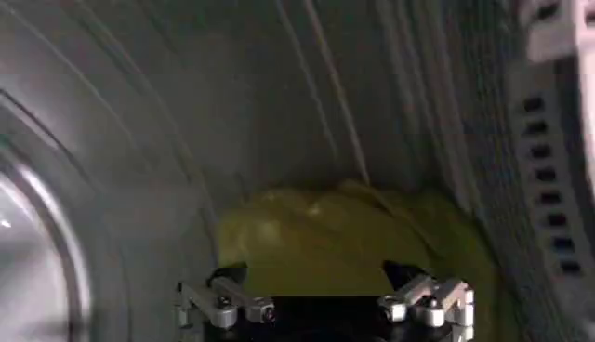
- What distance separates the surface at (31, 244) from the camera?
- Maybe 415 mm.
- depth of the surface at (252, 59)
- 300 mm from the camera.
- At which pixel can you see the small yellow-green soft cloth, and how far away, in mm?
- (339, 237), 287 mm
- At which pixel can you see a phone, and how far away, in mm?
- No phone in view, so I can't say.
